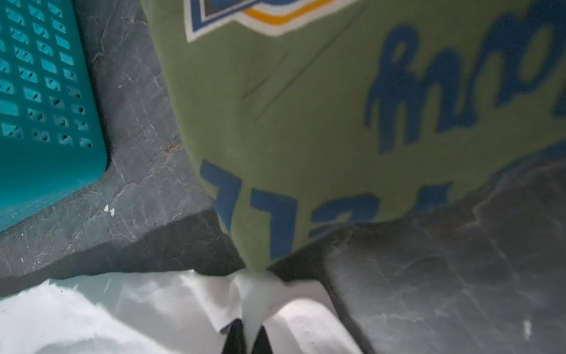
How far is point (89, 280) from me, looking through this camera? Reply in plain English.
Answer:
Point (89, 280) sits about 18.1 centimeters away.
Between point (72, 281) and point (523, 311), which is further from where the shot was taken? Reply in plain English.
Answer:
It would be point (72, 281).
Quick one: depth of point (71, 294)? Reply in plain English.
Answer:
Close to 18.8 centimeters.
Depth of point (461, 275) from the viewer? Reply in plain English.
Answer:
Approximately 10.0 centimeters.
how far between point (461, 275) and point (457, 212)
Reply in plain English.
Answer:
About 2.1 centimeters, straight-line.
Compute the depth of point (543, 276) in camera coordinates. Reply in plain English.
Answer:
I'd say 9.3 centimeters.
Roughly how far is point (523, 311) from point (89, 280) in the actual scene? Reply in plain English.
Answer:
About 24.5 centimeters apart.
